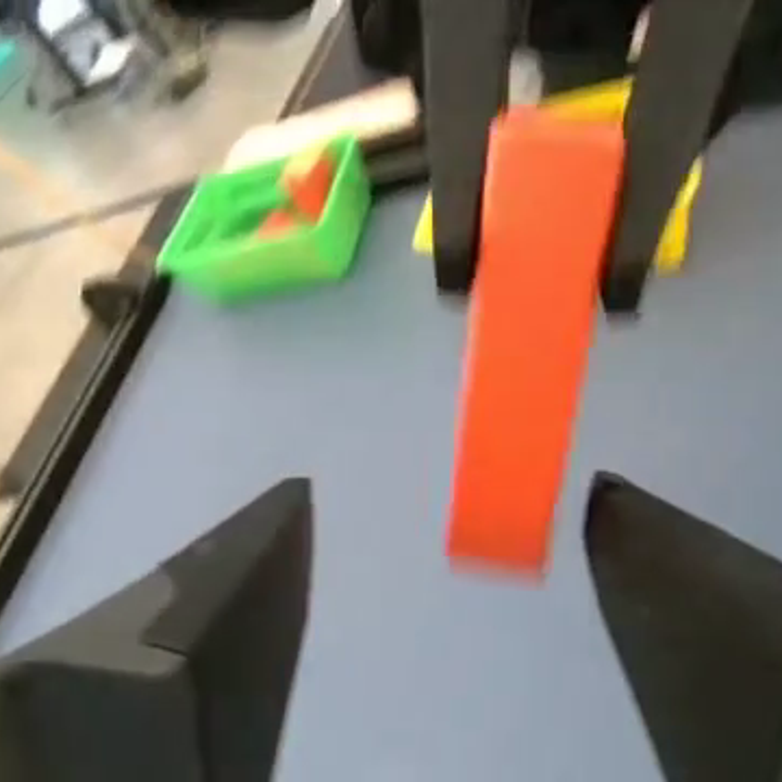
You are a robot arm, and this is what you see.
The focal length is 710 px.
Side to side, the width of the bright red-orange rectangular block is about 14 millimeters.
Out of the bright red-orange rectangular block and the green tray at <233, 263>, the one further from the camera is the green tray.
Measured along its longest side, the bright red-orange rectangular block is about 56 millimeters.
